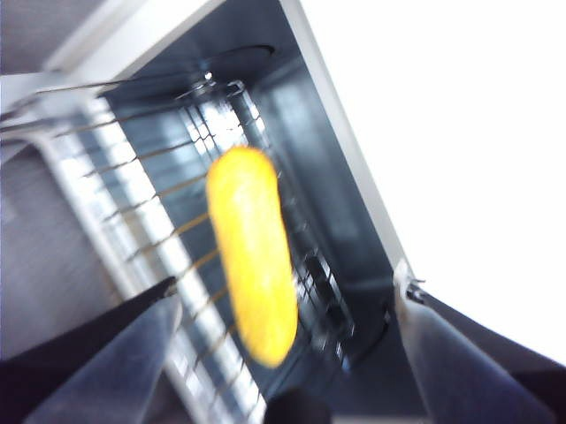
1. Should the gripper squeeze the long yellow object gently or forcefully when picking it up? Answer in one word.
Gently
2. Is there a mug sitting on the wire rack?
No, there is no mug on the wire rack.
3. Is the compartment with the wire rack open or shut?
Open
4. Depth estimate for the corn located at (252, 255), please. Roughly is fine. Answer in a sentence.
Measured from the camera, the corn located at (252, 255) is 236 millimetres away.
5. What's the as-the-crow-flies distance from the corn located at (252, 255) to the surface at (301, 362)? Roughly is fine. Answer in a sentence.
Going straight from the corn located at (252, 255) to the surface at (301, 362) covers 155 millimetres.
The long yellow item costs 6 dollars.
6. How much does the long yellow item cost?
The long yellow item costs 6 dollars.
